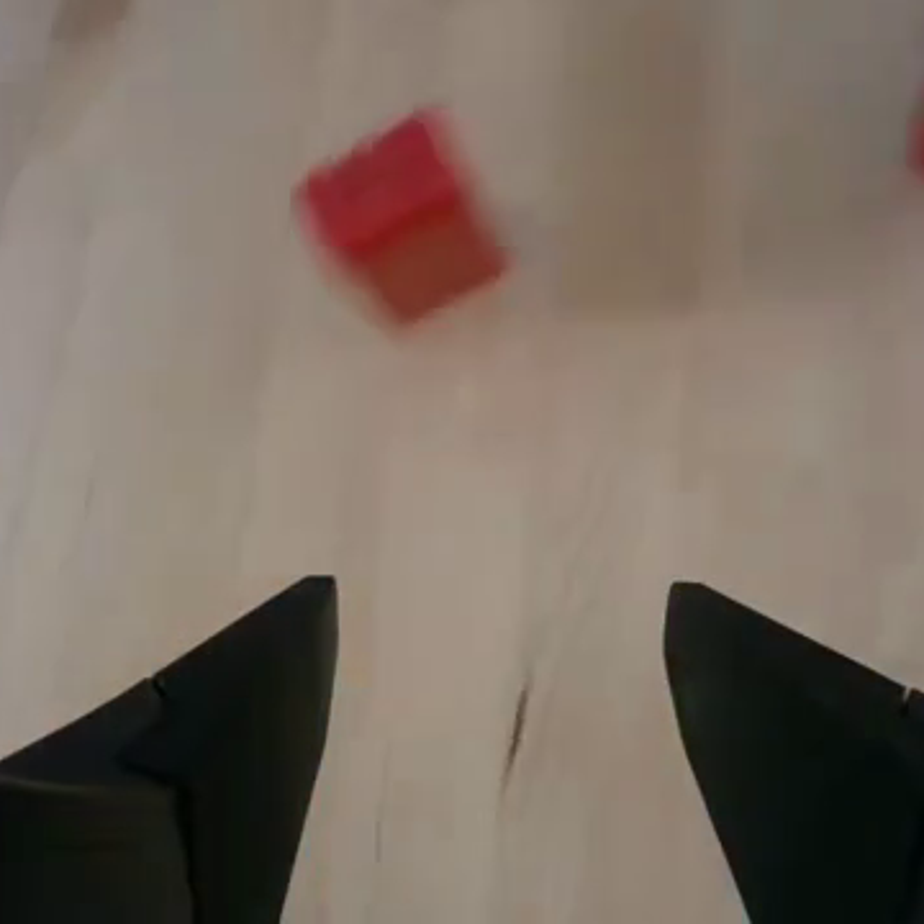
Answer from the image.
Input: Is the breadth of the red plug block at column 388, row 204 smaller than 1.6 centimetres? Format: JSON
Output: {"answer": false}
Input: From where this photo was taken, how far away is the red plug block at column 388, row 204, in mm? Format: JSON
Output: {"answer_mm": 225}
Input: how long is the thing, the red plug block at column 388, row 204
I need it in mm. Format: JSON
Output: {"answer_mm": 56}
